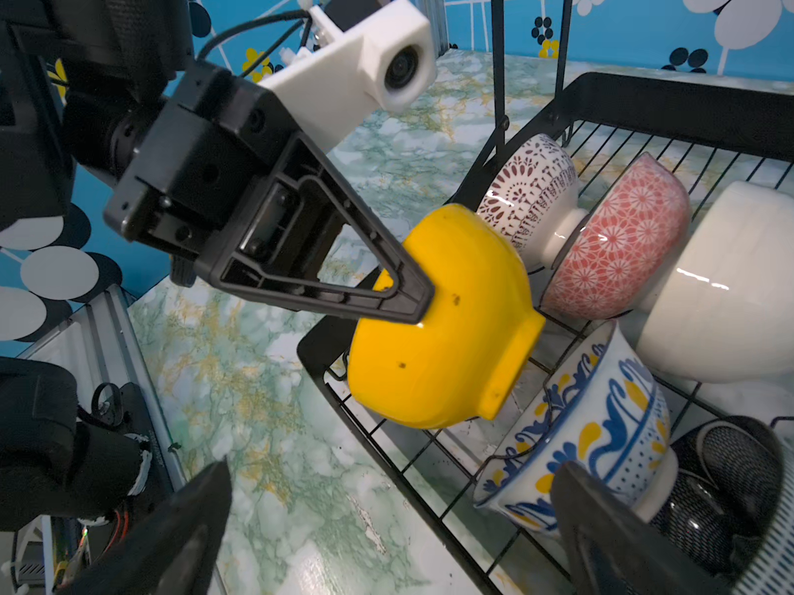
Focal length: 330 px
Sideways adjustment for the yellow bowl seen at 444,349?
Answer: Seen from the wrist camera, the yellow bowl seen at 444,349 is offset from the fingertips by 2.3cm right.
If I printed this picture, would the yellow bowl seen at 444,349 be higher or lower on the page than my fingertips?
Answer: The yellow bowl seen at 444,349 is higher in the picture.
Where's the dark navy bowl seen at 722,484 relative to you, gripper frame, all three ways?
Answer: The move that takes the tool tip to the dark navy bowl seen at 722,484, in its own frame, is 17.7cm right, 7.5cm down and 5.2cm forward.
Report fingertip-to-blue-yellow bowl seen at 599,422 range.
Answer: The blue-yellow bowl seen at 599,422 is located 9.5cm from the end effector's fingertips.
